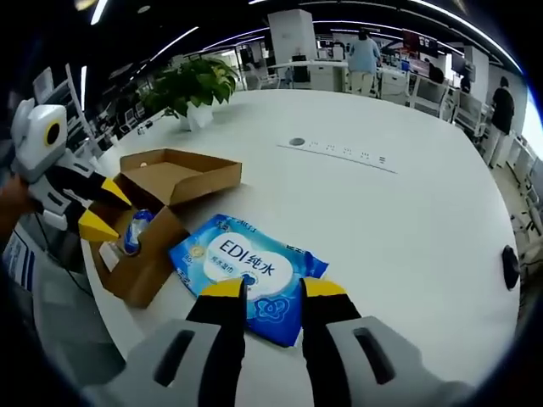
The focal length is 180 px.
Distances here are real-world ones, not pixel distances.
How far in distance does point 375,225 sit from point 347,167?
0.470 feet

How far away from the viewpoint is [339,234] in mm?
241

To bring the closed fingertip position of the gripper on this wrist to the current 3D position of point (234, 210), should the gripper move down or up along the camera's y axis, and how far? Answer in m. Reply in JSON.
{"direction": "up", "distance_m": 0.038}

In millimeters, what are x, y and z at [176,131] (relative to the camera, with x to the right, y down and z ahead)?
(-443, -322, 700)

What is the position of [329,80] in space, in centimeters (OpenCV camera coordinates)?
(92.3, -194.4, 230.5)

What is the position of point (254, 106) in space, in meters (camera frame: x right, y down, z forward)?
(-0.077, -0.412, 0.705)

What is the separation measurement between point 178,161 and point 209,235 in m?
0.285

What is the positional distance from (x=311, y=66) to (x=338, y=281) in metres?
3.141

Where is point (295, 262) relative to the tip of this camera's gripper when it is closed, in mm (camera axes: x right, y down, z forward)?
(14, 13, 61)

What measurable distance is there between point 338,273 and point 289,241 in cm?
8.3

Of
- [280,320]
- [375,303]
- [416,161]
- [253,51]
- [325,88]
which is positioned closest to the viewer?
[280,320]

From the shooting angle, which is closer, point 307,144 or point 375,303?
point 375,303

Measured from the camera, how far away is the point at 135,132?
1.037m

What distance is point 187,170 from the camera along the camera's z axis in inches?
14.80

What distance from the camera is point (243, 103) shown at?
0.784 m

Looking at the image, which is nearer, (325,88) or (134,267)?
(134,267)

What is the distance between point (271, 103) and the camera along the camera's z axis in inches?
27.34

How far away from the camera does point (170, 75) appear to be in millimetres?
412

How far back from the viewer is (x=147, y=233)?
0.184 meters

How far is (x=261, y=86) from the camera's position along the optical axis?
7.766 ft

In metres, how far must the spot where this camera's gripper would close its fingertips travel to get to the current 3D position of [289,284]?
0.052

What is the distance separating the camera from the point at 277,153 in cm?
40.4

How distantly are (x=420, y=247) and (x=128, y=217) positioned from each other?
0.593 meters

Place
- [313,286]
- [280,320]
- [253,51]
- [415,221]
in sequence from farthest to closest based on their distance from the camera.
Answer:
[253,51] > [415,221] > [280,320] > [313,286]

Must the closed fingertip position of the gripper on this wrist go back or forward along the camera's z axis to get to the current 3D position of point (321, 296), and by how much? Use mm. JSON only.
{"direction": "back", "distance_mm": 46}

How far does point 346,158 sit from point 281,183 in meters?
0.159

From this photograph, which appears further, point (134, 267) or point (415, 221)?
point (415, 221)
